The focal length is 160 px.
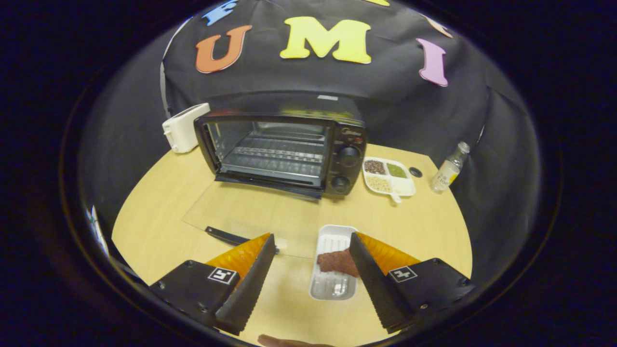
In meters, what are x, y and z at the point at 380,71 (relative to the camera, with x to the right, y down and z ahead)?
(0.265, -0.468, 0.424)

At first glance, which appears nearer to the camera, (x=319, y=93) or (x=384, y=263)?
(x=384, y=263)

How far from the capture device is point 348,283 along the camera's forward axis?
197mm

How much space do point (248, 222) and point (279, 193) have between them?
0.106 metres

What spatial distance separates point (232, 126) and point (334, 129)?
287 mm

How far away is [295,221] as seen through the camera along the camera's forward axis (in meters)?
0.303

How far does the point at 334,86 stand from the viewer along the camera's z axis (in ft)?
1.646

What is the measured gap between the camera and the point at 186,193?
12.97 inches

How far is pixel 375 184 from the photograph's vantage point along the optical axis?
1.254 ft

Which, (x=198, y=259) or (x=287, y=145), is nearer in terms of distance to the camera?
(x=198, y=259)

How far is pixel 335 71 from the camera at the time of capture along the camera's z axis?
0.458 meters

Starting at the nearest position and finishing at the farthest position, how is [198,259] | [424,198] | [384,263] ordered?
[384,263]
[198,259]
[424,198]

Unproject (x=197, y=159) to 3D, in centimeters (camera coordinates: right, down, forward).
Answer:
(-42.4, -7.0, 45.3)

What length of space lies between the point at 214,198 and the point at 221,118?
222 millimetres

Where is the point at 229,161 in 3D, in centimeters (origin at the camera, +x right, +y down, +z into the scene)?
(-22.0, -4.4, 36.5)

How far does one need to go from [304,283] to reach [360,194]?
265 millimetres

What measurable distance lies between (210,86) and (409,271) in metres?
0.891

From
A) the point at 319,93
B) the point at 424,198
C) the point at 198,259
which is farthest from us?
the point at 319,93

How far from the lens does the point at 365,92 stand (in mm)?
504

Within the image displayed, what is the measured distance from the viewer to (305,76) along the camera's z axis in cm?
48.3

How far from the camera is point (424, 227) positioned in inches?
11.39

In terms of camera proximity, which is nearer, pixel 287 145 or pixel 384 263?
pixel 384 263

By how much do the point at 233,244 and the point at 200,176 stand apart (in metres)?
0.288
